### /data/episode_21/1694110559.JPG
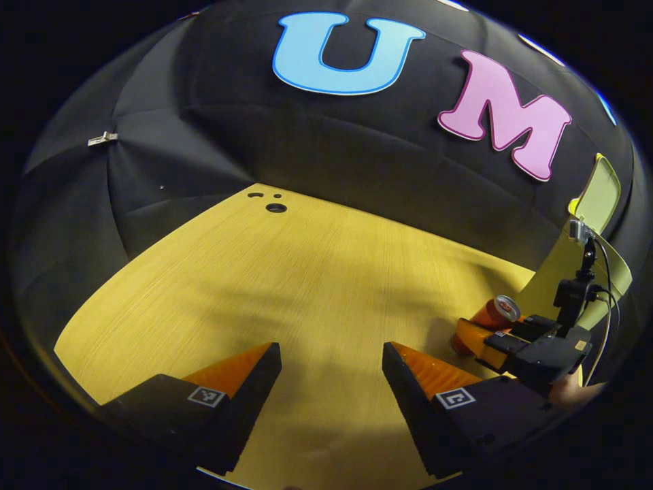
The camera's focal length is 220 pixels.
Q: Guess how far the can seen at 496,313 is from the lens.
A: 21 cm
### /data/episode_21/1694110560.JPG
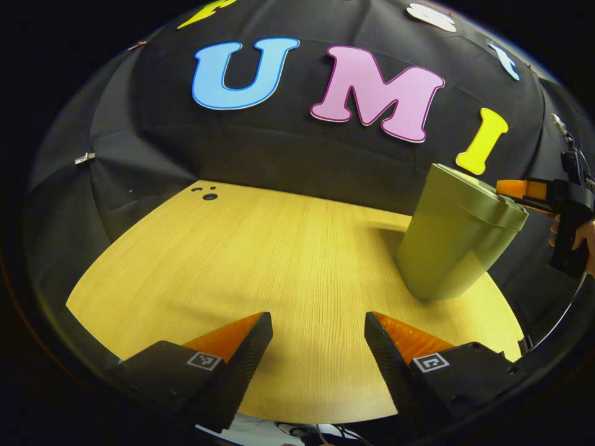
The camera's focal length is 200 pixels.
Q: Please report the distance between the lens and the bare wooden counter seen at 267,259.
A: 44 cm
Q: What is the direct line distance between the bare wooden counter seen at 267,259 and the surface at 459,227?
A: 40 cm
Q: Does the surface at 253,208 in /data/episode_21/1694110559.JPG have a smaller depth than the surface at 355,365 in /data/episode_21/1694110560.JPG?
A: No
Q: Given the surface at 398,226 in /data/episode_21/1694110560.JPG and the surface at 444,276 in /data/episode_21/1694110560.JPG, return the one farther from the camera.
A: The surface at 398,226 in /data/episode_21/1694110560.JPG
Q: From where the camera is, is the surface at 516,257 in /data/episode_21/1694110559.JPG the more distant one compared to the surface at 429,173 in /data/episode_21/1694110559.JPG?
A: Yes
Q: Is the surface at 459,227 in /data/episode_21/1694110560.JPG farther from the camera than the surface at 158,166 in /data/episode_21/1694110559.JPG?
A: No
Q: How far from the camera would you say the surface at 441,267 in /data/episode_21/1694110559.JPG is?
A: 48 cm
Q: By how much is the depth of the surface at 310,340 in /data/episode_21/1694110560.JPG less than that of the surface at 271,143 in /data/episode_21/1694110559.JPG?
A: 23 cm
